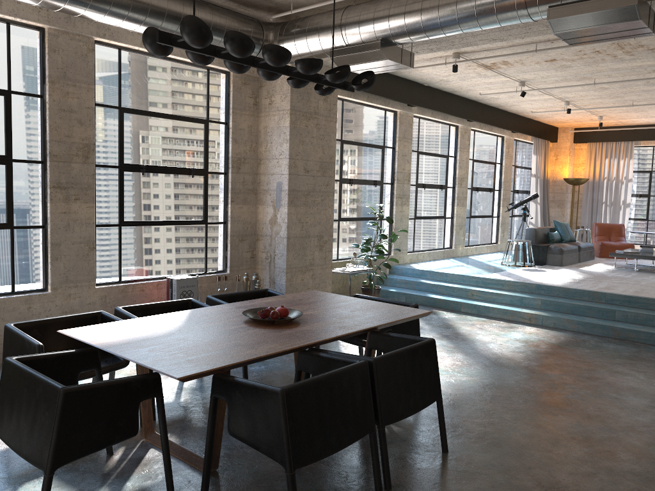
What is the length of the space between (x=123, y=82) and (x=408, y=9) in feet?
10.0

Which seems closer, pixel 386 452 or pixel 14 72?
pixel 386 452

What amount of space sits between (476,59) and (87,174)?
524 cm

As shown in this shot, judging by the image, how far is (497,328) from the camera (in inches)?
291

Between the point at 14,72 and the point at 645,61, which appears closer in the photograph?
the point at 14,72

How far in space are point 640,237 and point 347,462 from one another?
13.7m

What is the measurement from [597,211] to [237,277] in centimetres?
1169

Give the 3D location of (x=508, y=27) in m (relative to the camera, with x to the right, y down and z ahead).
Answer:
(1.75, -2.10, 5.47)

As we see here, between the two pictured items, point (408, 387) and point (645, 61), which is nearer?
point (408, 387)

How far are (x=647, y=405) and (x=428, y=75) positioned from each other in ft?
20.4

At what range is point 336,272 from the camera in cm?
812

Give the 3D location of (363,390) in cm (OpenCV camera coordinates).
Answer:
(20, 80, 315)

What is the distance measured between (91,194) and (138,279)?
1.09 meters

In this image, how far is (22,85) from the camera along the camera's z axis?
17.4ft

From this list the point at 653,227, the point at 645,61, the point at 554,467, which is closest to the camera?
the point at 554,467

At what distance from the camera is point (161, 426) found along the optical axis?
3038 millimetres

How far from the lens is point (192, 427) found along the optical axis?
3997 mm

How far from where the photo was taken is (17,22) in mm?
5190

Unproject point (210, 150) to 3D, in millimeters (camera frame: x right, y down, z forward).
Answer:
(-1437, -1169, 6981)

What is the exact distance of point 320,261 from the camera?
25.4 feet

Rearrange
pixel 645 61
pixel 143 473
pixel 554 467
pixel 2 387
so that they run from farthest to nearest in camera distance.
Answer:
pixel 645 61 → pixel 554 467 → pixel 143 473 → pixel 2 387

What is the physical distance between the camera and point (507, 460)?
143 inches

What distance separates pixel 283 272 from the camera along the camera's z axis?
7274 millimetres
